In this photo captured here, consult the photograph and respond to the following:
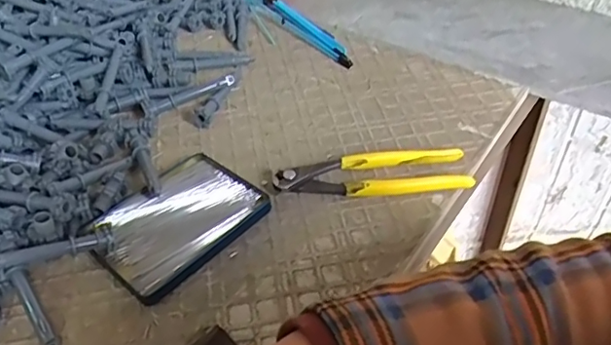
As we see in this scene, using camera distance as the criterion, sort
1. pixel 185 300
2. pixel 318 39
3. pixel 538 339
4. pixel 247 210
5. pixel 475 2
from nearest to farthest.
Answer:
pixel 538 339 < pixel 185 300 < pixel 247 210 < pixel 318 39 < pixel 475 2

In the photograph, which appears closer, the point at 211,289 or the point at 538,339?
the point at 538,339

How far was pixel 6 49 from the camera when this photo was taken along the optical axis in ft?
1.748

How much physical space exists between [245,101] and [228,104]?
0.018m

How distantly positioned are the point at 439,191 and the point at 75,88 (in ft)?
1.187

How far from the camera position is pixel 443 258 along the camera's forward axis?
94.3 cm

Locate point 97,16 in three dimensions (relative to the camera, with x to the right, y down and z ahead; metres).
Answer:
(-0.229, -0.172, 0.607)

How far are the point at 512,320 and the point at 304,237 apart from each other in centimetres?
22.3

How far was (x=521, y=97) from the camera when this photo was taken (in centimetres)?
55.5

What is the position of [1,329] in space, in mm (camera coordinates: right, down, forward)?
(-211, 109, 382)

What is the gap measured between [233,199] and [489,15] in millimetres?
423

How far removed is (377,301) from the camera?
23.3 cm

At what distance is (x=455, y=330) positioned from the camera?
22.5cm

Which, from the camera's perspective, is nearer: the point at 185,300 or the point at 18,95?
the point at 185,300

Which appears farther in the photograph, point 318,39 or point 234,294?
point 318,39

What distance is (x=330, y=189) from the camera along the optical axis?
0.469 m

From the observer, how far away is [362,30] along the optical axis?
664mm

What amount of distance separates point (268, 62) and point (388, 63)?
5.30 inches

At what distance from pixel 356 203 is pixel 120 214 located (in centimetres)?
19.3

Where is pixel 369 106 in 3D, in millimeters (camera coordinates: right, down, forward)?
(64, -66, 554)

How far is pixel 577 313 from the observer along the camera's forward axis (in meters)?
0.239

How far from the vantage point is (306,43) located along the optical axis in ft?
2.117

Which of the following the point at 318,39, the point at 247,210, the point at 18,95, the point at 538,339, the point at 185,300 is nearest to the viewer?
the point at 538,339
